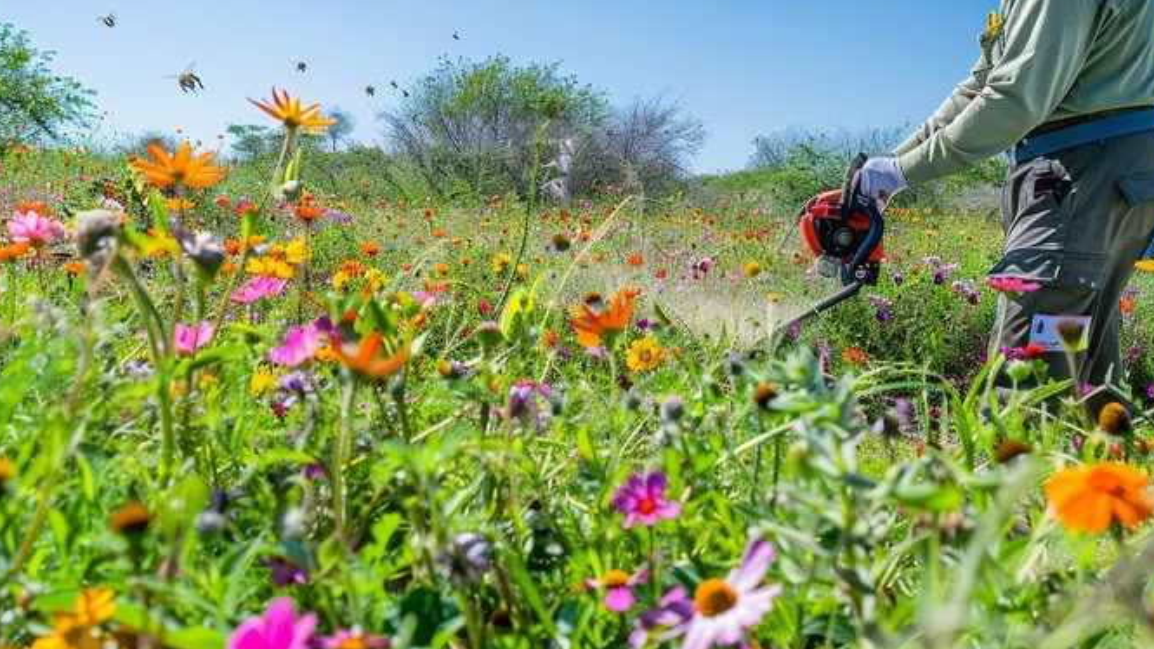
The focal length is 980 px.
Input: Distance of the shirt sleeve at column 1016, row 78 from the lens? (in m) Digits only.
Output: 2.15
Input: What's the camera's distance to the man? (in m) Digits only.
Output: 2.13
